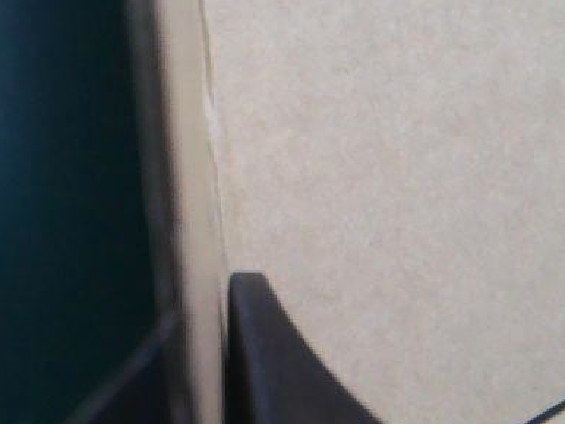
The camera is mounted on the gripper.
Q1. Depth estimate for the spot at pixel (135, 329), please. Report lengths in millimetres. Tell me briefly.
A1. Around 196 mm.

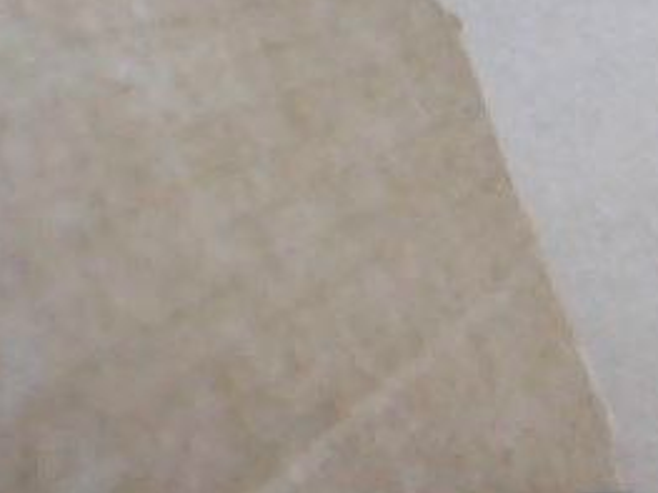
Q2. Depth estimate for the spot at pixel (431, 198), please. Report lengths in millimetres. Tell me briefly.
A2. Around 142 mm.

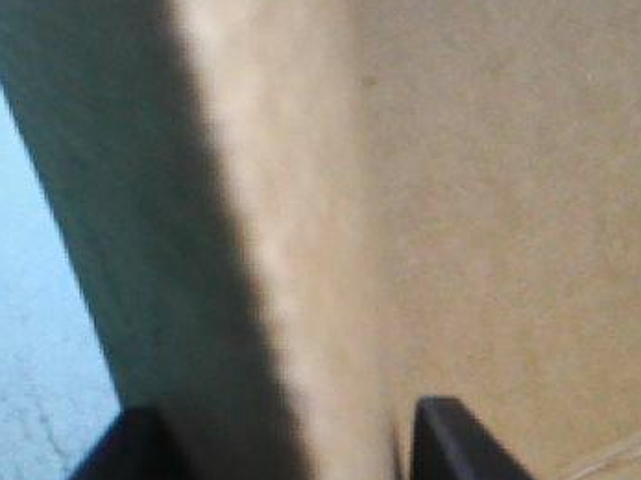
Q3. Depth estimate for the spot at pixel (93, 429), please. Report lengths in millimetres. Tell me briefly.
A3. Around 394 mm.

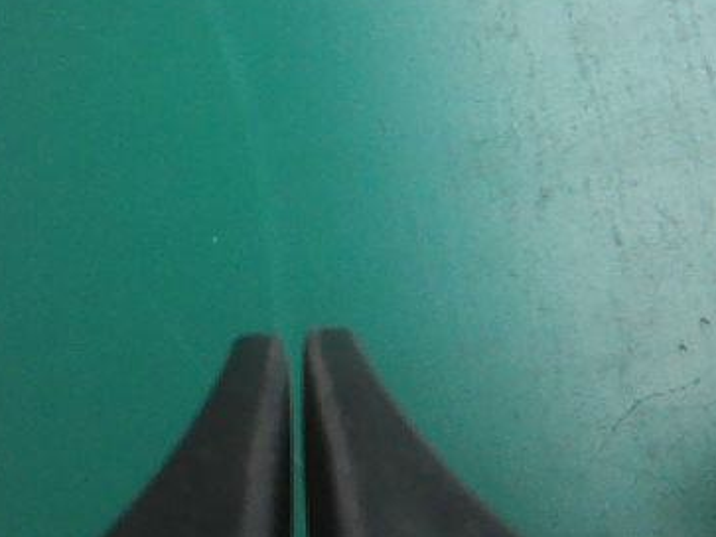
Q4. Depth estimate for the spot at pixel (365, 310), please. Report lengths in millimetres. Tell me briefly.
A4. Around 433 mm.

